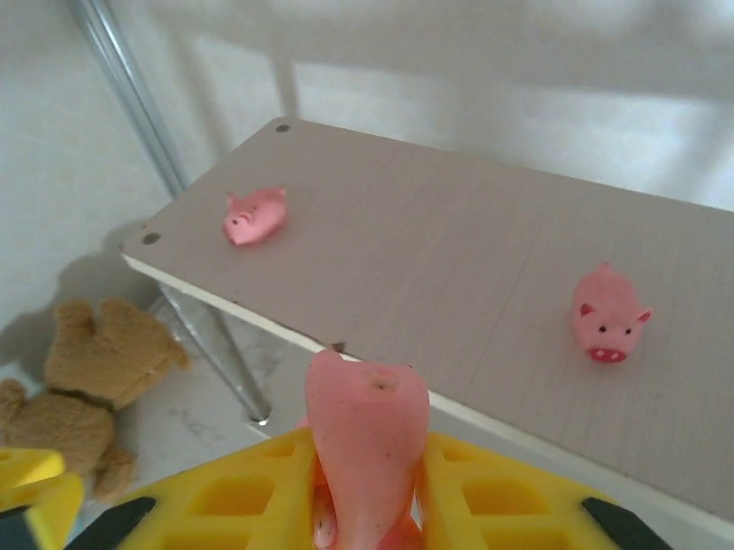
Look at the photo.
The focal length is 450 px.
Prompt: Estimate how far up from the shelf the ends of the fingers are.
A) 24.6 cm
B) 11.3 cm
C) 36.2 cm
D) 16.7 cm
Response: B) 11.3 cm

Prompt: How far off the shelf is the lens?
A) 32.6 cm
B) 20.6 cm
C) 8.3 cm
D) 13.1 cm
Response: B) 20.6 cm

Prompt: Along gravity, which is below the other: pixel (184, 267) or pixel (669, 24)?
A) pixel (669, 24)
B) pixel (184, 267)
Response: B) pixel (184, 267)

